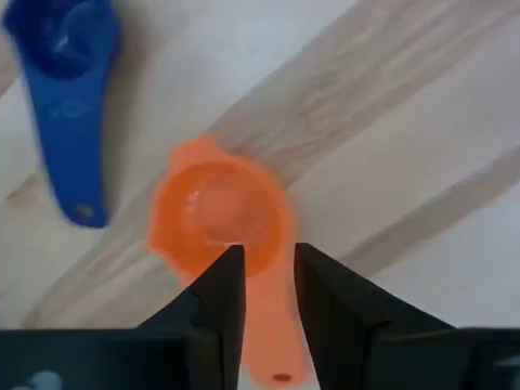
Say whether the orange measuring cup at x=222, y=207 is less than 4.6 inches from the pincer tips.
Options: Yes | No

Yes

